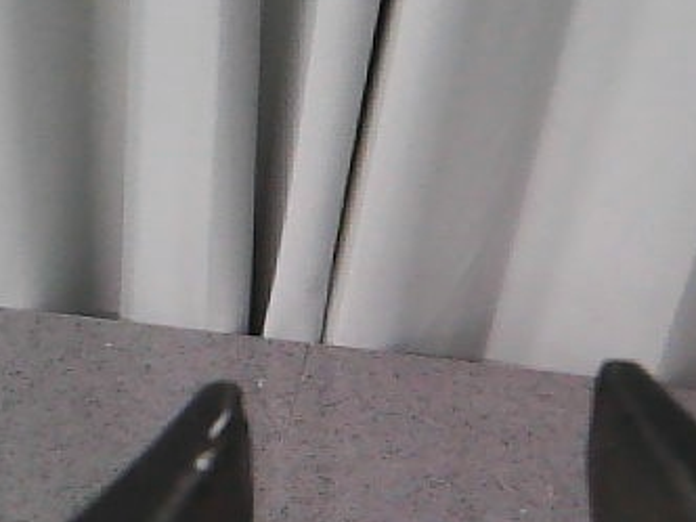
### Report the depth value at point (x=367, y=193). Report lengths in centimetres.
Somewhere near 66.3 cm.

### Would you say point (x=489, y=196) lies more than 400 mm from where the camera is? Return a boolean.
True

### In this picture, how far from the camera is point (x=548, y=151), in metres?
The camera is 0.680 m from point (x=548, y=151).

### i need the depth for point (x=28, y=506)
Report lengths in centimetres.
59.1 cm or so.

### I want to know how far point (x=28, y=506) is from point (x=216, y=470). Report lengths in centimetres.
Roughly 53.4 cm in a straight line.

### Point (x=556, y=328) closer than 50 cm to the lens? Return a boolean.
False

